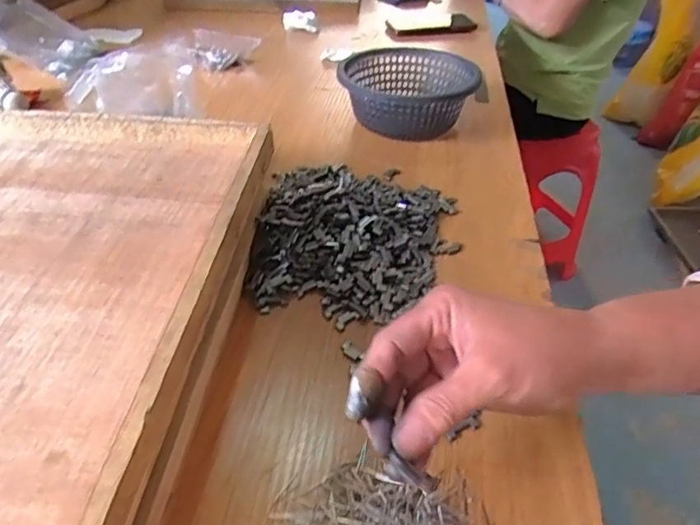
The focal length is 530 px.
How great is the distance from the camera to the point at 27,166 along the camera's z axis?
0.450m

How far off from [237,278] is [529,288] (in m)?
0.241

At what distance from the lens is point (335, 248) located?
443 mm

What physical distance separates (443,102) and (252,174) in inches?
11.31

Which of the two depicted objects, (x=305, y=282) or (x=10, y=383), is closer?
(x=10, y=383)

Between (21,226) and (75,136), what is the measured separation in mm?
141

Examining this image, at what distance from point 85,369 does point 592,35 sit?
118.4 cm

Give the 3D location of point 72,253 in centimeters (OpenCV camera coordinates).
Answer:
(-18.8, -0.6, 36.0)

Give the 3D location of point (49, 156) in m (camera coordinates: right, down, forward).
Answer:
(-0.263, -0.093, 0.466)

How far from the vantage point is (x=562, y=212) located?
1.650 meters

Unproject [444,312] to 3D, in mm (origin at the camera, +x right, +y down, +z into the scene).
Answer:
(47, 25, 268)

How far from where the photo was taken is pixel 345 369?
37.6cm

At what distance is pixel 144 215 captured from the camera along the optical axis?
0.395 meters

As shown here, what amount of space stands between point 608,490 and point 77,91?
3.797 ft

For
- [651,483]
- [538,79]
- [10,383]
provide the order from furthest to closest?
[538,79]
[651,483]
[10,383]

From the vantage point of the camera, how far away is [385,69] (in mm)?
725

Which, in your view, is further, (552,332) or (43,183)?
(43,183)

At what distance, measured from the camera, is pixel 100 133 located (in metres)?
0.486

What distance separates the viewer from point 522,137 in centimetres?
133.5

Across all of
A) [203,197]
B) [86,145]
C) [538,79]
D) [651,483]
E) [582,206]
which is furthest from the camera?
[582,206]

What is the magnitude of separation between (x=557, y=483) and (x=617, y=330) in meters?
0.101

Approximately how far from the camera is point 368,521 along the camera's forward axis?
0.279 metres

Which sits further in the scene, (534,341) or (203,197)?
(203,197)
